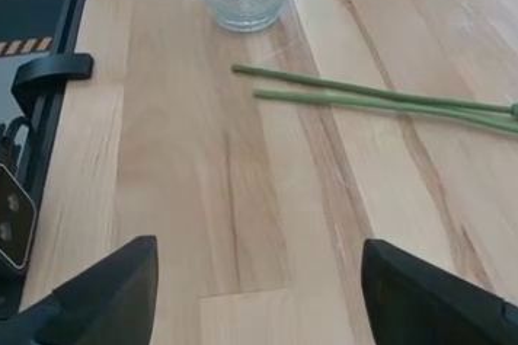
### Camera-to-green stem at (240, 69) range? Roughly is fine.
approximately 34 centimeters

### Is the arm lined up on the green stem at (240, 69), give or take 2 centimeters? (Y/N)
Y

